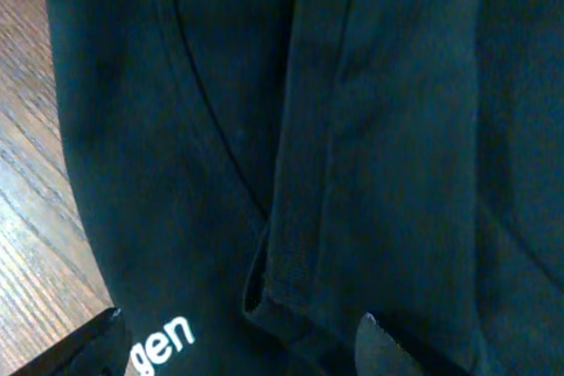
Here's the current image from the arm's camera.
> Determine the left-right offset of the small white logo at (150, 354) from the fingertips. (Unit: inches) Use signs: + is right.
-1.1
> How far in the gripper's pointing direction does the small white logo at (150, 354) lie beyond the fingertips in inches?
0.6
